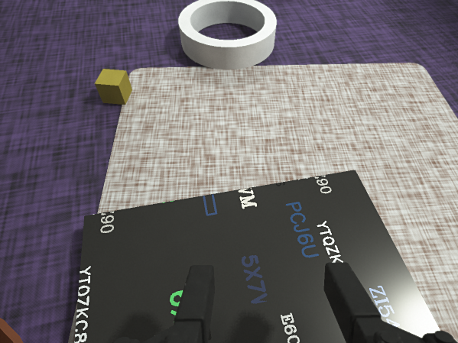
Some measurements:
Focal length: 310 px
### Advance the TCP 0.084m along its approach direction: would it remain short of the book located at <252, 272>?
No.

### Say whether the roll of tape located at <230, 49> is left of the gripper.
Yes.

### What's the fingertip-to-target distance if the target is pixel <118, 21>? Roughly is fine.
About 0.35m.

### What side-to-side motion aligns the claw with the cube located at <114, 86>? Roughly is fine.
0.12m left.

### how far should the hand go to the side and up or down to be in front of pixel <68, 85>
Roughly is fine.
0.17m left and 0.08m up.

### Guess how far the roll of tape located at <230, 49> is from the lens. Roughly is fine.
About 0.29m.

